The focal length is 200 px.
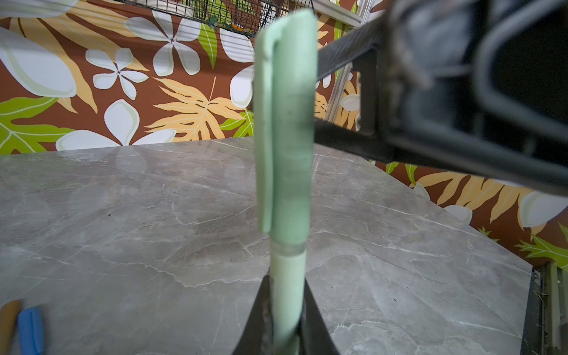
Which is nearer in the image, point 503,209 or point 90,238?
point 90,238

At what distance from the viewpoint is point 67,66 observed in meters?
0.370

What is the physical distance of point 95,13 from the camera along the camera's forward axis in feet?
1.177

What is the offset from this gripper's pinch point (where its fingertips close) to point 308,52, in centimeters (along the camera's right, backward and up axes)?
(0.7, 4.6, 7.9)

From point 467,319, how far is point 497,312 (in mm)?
72

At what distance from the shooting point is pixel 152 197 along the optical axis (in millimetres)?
371

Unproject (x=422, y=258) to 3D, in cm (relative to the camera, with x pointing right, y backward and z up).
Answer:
(27.7, -39.7, -15.5)

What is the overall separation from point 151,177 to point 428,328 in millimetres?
540

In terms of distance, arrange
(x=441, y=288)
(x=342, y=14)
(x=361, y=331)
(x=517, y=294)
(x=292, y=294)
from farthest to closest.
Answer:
(x=342, y=14)
(x=517, y=294)
(x=441, y=288)
(x=361, y=331)
(x=292, y=294)

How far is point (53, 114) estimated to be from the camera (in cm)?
39.1

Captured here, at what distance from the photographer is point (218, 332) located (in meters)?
0.231

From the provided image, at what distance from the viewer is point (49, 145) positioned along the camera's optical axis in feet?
1.342

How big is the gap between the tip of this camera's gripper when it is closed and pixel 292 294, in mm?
33

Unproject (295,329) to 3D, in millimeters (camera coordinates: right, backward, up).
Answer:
(4, -69, -50)

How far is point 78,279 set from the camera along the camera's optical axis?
0.243m

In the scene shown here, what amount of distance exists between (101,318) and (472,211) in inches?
32.16

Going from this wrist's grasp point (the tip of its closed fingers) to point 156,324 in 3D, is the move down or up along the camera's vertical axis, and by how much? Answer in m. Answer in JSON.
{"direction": "down", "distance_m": 0.106}

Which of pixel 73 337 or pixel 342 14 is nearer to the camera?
pixel 73 337

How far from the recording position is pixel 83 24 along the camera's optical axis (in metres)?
0.357

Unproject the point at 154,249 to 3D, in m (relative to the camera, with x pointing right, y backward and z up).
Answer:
(-0.189, -0.294, -0.102)

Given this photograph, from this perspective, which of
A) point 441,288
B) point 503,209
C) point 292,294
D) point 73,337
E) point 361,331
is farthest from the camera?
point 503,209

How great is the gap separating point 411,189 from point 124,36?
80.9cm

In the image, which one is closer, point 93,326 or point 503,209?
point 93,326

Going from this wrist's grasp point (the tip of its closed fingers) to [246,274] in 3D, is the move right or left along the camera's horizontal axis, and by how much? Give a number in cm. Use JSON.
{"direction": "left", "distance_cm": 5.3}

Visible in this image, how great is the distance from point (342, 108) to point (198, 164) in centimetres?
62.8

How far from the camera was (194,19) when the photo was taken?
0.339 m

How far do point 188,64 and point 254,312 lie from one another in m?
0.551
